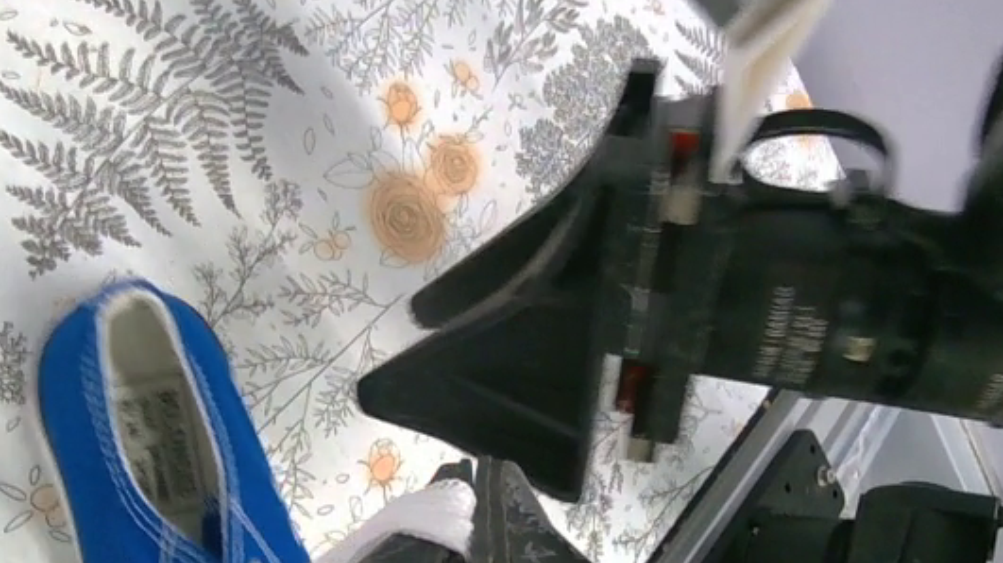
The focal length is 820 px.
Tip to tip, the label at (159, 433) measures about 0.046 metres.
The true width of the label at (159, 433) is 0.027 metres.
From the lens, the label at (159, 433) is about 0.284 metres away.
The blue sneaker sits 0.274 metres from the camera.
